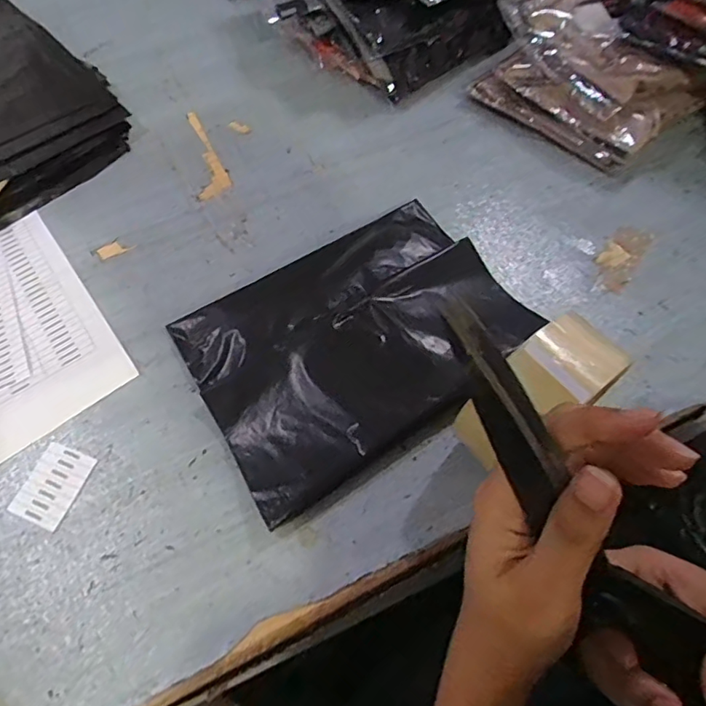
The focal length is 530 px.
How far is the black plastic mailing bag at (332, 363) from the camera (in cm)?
45.9
